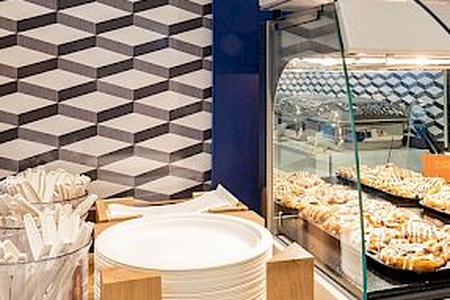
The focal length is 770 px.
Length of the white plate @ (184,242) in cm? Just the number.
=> 22.7
